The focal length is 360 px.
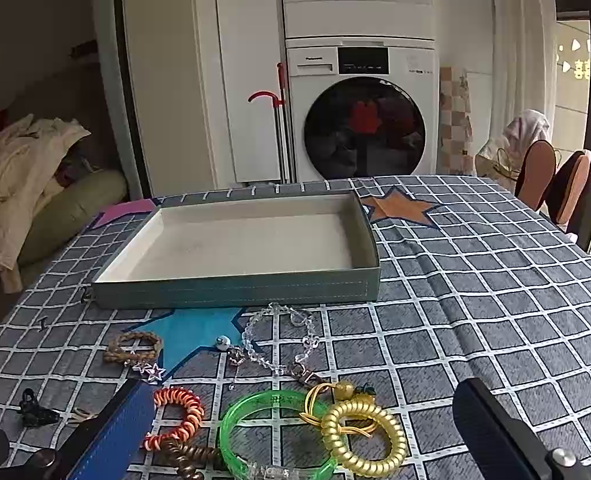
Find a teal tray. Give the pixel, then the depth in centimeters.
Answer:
[236, 288], 31.6 centimeters

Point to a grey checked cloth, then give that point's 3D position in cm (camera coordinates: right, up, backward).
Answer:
(485, 303), at (18.1, -5.6, -30.0)

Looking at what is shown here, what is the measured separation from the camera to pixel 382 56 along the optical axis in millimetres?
1225

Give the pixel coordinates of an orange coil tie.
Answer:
(179, 415)

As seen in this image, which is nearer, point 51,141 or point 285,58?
point 51,141

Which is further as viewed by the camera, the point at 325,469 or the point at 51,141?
the point at 51,141

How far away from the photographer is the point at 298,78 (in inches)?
50.81

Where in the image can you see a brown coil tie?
[198, 479]

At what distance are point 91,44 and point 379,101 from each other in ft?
5.61

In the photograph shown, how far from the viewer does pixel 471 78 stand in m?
1.34

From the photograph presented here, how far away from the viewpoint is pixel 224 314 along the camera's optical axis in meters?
0.32

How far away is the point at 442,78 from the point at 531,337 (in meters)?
1.36

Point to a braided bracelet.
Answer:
(134, 346)

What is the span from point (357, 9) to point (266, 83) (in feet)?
1.56

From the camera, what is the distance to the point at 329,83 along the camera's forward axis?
1291 millimetres

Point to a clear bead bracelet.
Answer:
(280, 343)

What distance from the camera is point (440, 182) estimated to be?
604mm

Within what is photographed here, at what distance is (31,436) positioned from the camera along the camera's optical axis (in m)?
0.19

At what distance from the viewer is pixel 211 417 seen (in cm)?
21.7

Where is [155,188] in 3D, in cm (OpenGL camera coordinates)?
(-51.7, 19.9, -124.3)

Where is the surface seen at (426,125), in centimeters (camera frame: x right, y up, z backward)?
(53.3, 48.3, -134.2)

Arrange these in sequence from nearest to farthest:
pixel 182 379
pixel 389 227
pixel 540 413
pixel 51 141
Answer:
1. pixel 540 413
2. pixel 182 379
3. pixel 389 227
4. pixel 51 141

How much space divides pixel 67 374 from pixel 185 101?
1.03 metres
